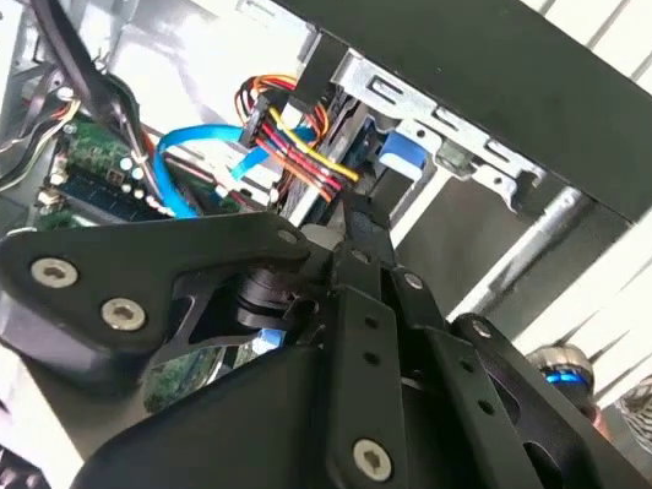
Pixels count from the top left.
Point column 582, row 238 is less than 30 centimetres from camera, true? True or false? true
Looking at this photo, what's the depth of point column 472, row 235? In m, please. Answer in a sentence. Point column 472, row 235 sits 0.248 metres from the camera.
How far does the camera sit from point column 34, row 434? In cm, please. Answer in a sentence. Point column 34, row 434 is at a depth of 6.7 centimetres.
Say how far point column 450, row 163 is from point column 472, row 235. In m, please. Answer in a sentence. The real-world distance between point column 450, row 163 and point column 472, row 235 is approximately 0.075 metres.
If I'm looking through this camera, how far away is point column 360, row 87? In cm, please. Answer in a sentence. The z-distance from the camera to point column 360, row 87 is 15.8 centimetres.
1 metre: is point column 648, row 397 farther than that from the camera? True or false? false
